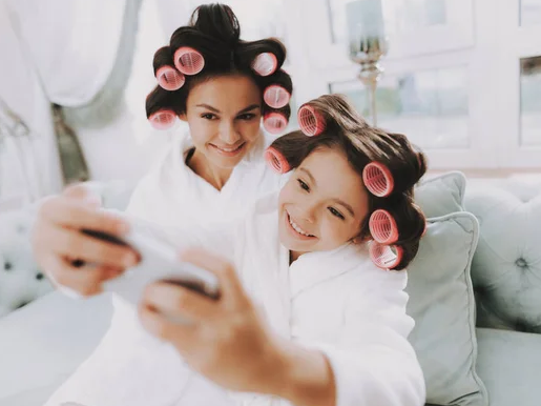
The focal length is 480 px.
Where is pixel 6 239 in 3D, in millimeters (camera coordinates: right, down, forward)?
(-561, 77, 1034)

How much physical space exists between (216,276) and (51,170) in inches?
49.8

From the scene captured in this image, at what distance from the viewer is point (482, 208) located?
79 centimetres

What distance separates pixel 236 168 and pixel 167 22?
0.72 meters

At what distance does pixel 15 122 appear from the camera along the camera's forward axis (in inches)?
48.8

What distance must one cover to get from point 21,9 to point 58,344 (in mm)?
846

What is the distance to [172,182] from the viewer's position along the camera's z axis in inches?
27.1

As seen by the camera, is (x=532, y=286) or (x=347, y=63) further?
(x=347, y=63)

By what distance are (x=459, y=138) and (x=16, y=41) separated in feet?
3.72

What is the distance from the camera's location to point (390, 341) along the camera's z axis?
41 cm

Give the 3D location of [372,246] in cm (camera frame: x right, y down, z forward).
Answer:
(10, 4, 49)

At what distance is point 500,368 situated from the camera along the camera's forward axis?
0.71m

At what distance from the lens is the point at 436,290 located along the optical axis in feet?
2.18

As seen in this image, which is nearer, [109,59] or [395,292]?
[395,292]

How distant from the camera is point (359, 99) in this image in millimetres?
1202

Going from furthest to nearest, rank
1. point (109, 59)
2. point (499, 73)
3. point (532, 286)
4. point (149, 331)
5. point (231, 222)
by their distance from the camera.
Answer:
point (109, 59) > point (499, 73) > point (532, 286) > point (231, 222) > point (149, 331)

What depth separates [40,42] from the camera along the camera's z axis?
1.27 m

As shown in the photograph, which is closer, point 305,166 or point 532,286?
point 305,166

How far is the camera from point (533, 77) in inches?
40.6

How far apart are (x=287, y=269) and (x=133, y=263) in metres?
0.31

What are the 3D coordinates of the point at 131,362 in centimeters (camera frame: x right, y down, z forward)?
(-16, 19, 56)

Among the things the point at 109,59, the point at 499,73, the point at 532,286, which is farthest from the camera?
the point at 109,59

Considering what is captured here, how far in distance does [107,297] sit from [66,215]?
781 millimetres
